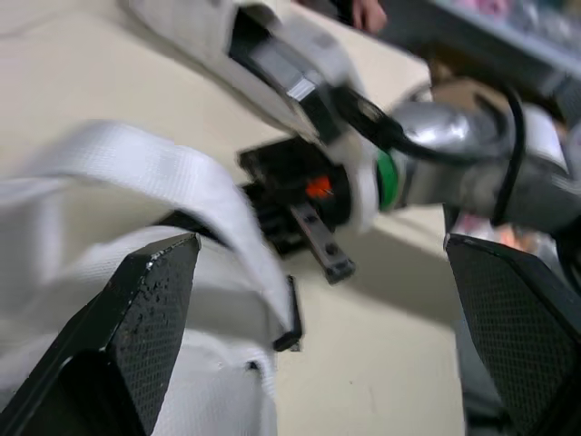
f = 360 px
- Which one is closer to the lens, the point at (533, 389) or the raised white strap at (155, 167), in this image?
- The point at (533, 389) is nearer.
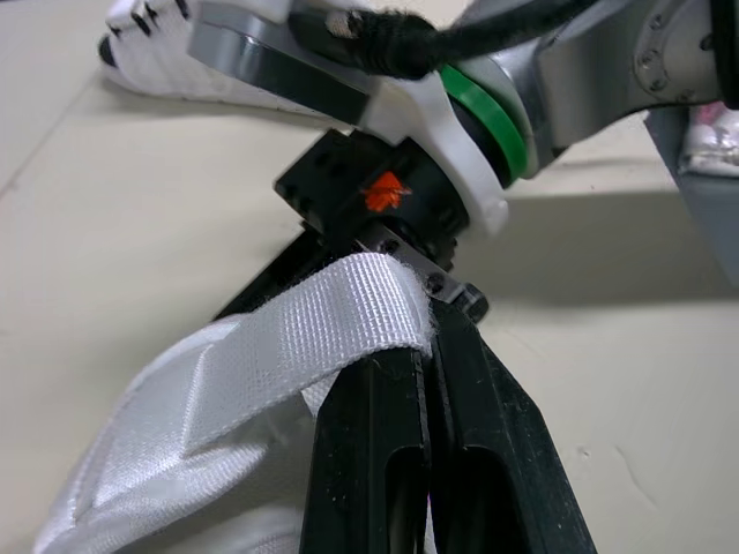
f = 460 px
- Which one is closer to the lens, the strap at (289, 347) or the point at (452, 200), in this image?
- The strap at (289, 347) is nearer.
